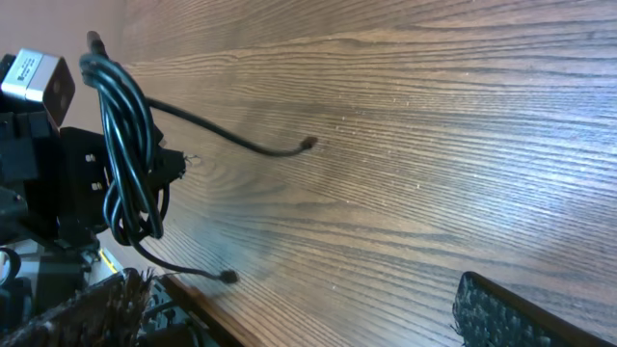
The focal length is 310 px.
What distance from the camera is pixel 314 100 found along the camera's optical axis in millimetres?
328

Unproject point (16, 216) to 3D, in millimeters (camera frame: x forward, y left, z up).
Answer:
(162, 151, -23)

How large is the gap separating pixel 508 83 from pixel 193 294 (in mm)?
457

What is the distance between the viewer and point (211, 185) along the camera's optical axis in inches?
17.47

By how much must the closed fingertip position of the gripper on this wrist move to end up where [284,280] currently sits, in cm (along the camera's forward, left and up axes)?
(24.3, 2.3, -8.2)

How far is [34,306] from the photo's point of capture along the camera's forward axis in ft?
9.101

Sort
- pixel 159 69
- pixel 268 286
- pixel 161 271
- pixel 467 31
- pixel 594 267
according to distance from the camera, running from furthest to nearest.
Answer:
1. pixel 159 69
2. pixel 161 271
3. pixel 268 286
4. pixel 467 31
5. pixel 594 267

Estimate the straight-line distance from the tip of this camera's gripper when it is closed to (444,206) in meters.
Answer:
0.176

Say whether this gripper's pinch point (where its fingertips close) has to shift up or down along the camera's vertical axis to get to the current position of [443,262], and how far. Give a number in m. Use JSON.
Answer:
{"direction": "down", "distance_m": 0.033}

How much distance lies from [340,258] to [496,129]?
6.61 inches

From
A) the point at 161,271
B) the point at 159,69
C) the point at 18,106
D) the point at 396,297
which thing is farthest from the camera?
the point at 159,69

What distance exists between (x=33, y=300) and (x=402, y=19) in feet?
12.487

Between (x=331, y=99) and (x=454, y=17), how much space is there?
0.411 feet

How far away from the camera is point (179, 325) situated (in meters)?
0.390

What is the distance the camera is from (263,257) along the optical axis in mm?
362

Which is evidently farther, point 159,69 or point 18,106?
point 159,69

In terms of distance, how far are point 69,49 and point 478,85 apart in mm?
819

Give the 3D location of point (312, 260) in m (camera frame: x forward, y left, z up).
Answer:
(0.314, -0.007, -0.089)

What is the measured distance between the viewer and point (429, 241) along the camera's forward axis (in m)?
0.241

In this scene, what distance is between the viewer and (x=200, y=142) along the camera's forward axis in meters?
0.471

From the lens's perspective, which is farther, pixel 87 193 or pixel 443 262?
pixel 443 262

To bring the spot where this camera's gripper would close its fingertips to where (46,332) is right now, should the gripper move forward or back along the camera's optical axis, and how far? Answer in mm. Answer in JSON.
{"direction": "back", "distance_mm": 36}

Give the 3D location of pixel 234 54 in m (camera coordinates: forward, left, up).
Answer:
(0.429, 0.098, 0.161)

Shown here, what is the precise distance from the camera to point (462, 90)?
0.233m

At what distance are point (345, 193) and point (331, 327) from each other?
12.8cm

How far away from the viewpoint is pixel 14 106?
0.662ft

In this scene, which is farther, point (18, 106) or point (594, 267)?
point (18, 106)
